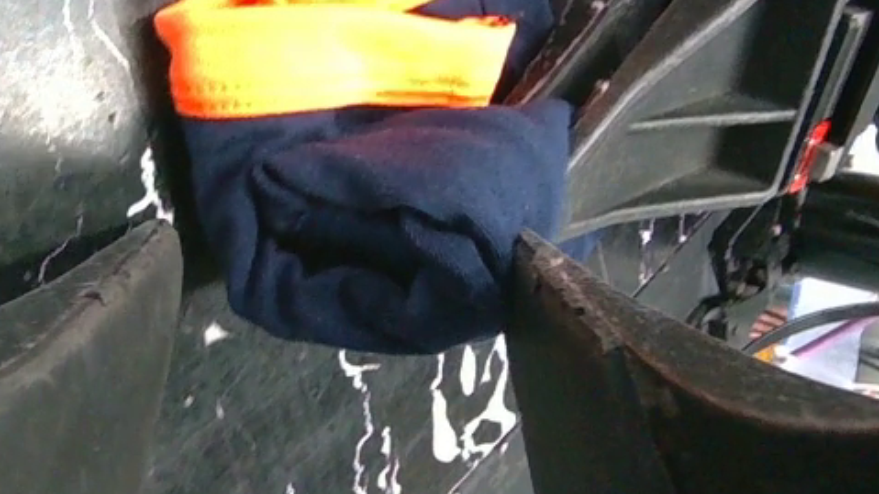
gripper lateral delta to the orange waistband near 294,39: 0.3 inches left
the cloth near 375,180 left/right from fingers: 0.3 inches right
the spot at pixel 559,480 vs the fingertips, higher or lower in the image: lower
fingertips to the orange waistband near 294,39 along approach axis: 0.9 inches
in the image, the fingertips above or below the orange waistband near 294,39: below
